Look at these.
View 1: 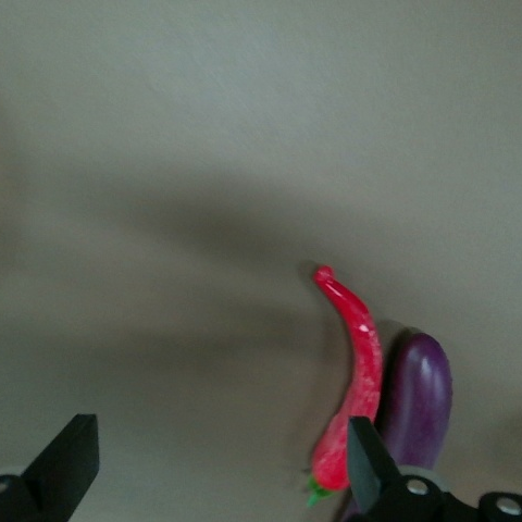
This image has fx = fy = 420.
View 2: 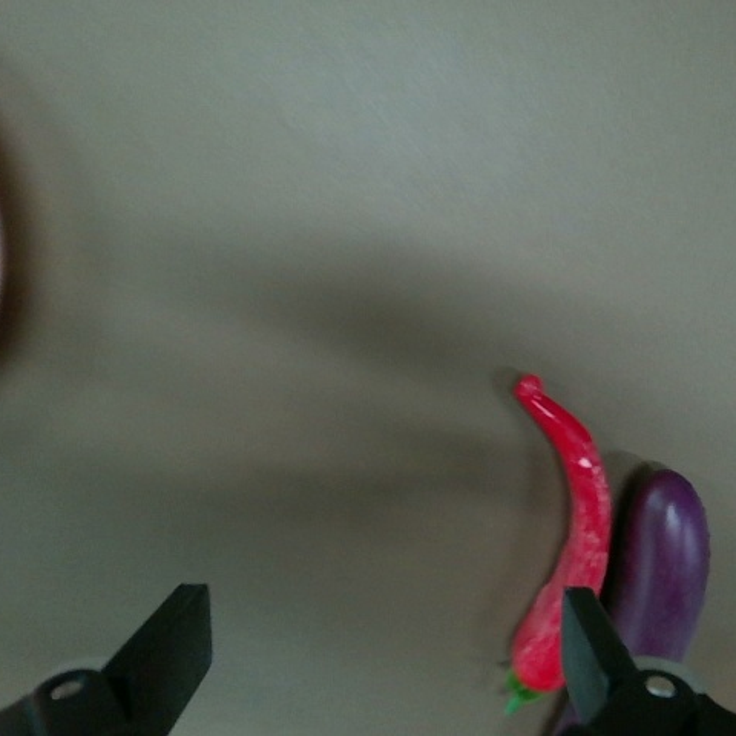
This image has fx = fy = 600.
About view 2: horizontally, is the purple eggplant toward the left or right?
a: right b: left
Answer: a
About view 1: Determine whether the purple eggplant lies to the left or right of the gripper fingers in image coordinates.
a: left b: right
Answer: b
